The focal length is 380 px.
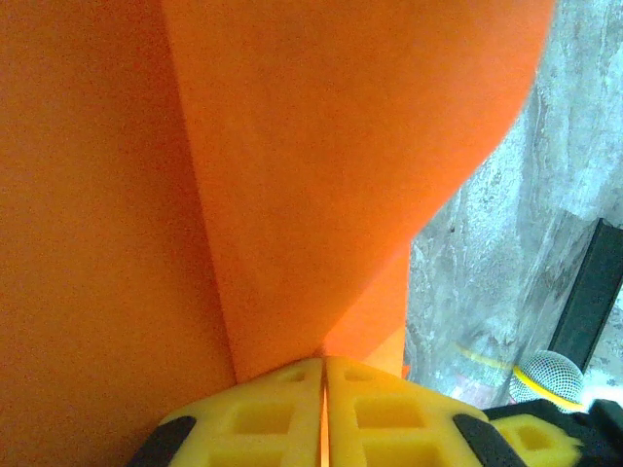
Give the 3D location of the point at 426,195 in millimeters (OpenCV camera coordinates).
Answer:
(26, -9, 91)

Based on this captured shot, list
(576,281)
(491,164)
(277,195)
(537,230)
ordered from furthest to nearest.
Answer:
(576,281) → (537,230) → (491,164) → (277,195)

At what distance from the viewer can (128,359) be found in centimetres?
5.4

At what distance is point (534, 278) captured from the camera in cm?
27.0

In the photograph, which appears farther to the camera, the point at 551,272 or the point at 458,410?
the point at 551,272

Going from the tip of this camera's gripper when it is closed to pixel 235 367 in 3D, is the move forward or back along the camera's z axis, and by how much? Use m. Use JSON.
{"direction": "back", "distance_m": 0.021}

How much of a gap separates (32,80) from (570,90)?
8.71 inches

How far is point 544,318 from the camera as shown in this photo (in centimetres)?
36.8

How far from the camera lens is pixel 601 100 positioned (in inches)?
9.68

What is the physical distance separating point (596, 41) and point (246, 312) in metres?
0.226

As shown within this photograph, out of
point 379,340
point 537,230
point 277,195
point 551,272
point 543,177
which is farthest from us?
point 551,272

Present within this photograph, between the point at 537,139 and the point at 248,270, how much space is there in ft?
0.529

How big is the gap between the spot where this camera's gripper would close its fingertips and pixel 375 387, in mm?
24

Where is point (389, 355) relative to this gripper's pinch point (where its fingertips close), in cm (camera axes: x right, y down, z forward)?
(2.0, 0.0, 1.8)

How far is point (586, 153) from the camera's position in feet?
0.872

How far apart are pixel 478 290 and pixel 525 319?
150 millimetres

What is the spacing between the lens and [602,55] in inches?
8.32

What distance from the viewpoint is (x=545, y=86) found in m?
0.156

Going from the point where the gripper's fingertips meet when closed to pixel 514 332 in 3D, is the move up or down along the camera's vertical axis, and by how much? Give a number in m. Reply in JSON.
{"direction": "down", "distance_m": 0.036}

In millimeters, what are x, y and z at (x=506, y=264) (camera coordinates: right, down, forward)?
(99, 16, 198)

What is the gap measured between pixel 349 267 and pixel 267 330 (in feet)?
0.069

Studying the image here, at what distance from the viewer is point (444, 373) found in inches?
6.98

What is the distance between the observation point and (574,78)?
0.606 feet

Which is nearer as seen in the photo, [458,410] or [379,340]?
[458,410]

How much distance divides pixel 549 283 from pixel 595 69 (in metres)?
0.183

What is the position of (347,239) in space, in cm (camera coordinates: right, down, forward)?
(0.6, 0.1, 7.6)

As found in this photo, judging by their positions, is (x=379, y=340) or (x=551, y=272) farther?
(x=551, y=272)
